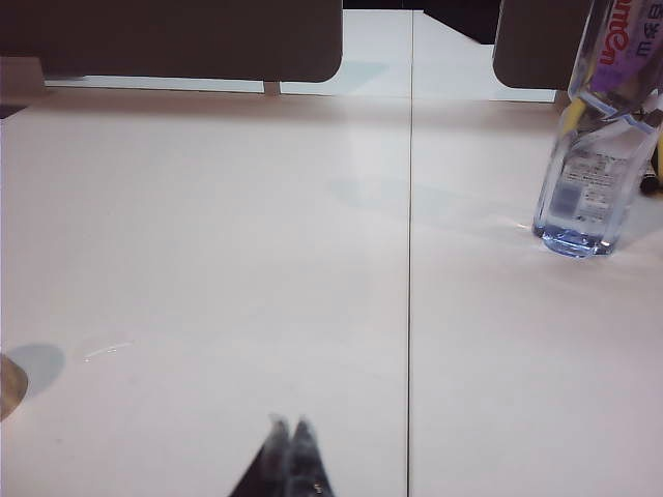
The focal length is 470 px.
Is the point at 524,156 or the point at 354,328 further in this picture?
the point at 524,156

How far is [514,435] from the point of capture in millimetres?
235

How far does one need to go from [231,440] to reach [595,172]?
28.7 centimetres

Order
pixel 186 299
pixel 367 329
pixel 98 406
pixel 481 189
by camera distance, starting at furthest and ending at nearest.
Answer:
1. pixel 481 189
2. pixel 186 299
3. pixel 367 329
4. pixel 98 406

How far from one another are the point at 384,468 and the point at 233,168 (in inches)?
13.67

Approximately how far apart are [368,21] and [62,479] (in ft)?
3.754

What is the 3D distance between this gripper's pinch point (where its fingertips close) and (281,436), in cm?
15.3

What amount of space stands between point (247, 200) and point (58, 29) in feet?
1.448

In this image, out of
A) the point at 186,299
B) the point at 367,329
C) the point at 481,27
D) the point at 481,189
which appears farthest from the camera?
the point at 481,27

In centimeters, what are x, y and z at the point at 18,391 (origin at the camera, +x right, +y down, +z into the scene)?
(-17.3, 7.8, 25.5)

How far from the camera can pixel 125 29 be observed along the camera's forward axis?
63.2 centimetres

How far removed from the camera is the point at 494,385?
260 mm

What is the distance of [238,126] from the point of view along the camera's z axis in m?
0.582

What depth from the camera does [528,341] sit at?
0.942 ft

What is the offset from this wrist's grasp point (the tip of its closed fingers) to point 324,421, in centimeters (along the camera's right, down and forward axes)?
(0.2, 5.3, 14.7)

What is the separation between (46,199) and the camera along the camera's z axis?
0.435 m

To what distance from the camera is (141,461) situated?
0.226 m

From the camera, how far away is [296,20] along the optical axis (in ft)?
1.983

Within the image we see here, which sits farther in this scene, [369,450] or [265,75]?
[265,75]

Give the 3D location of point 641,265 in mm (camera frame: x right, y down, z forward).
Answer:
(224, 14, 348)

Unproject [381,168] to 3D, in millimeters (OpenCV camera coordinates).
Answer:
(46, -81, 484)

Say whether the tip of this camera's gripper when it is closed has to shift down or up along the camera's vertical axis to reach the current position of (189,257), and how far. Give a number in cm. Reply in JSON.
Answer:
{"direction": "up", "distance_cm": 2.9}

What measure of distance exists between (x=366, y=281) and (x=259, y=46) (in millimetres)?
433

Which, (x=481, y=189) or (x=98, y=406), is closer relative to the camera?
(x=98, y=406)

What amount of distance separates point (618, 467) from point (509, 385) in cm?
6.1

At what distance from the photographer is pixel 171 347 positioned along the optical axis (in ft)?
0.936

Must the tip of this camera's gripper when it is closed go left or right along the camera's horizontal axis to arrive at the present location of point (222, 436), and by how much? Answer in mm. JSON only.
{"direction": "left", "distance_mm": 49}
